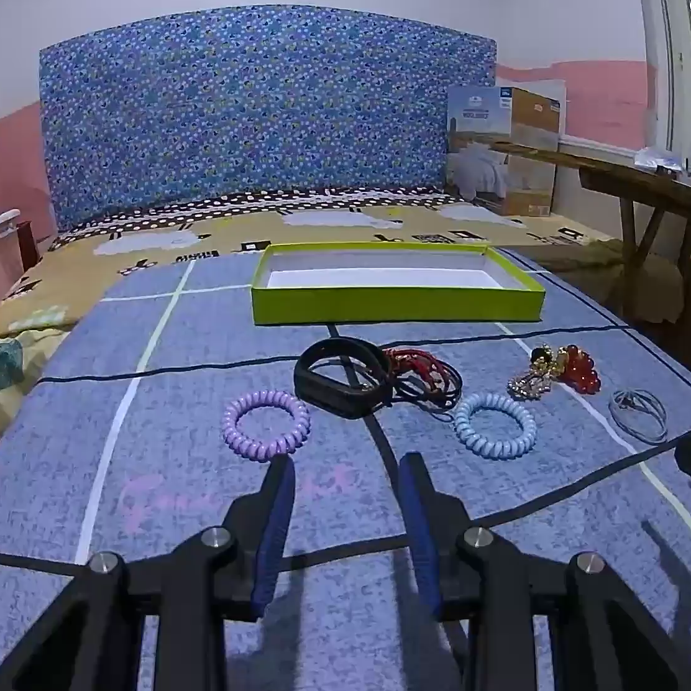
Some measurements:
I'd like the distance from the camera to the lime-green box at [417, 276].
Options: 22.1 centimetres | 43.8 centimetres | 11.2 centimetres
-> 43.8 centimetres
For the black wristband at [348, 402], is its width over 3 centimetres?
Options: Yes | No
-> Yes
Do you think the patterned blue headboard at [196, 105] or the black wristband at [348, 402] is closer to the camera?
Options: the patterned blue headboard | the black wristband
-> the black wristband
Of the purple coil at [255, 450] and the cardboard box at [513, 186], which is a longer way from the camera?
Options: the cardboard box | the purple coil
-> the cardboard box
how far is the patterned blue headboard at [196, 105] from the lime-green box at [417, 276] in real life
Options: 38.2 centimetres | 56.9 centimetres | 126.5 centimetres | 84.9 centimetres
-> 126.5 centimetres
